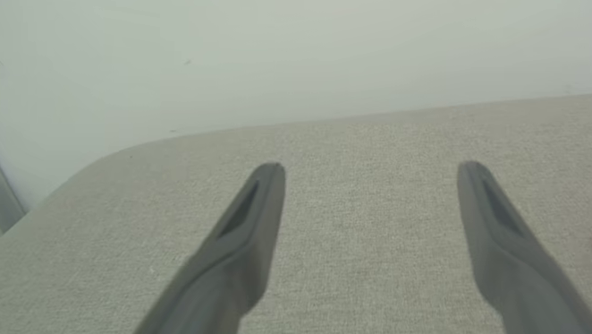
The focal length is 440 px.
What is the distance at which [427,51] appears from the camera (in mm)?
621

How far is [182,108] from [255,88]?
129mm

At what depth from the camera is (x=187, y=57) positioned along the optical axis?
70.4 centimetres

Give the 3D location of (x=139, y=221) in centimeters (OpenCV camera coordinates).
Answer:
(-12.7, 4.5, 40.3)

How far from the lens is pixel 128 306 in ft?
1.03

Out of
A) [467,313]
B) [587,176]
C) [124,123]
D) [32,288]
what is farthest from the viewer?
[124,123]

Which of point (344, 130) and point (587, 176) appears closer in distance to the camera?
point (587, 176)

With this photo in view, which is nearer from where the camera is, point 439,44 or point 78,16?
point 439,44

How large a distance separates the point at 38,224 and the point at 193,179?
15.0 cm

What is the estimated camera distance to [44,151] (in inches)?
33.57

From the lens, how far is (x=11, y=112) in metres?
0.82

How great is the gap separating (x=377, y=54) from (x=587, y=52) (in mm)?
318

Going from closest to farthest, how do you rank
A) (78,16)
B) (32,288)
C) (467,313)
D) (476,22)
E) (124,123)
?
(467,313), (32,288), (476,22), (78,16), (124,123)

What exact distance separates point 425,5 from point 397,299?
1.536ft

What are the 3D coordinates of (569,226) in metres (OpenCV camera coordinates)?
(0.183, 0.042, 0.267)

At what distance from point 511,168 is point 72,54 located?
67.5 cm

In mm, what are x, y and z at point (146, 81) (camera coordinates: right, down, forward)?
(-229, -136, 739)

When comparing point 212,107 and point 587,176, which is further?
point 212,107

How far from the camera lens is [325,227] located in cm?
33.0

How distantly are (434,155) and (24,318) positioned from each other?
32.8 centimetres

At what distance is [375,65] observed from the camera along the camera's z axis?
649 mm

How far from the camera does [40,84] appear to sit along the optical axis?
77.7 cm

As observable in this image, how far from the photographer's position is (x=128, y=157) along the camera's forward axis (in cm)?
55.6
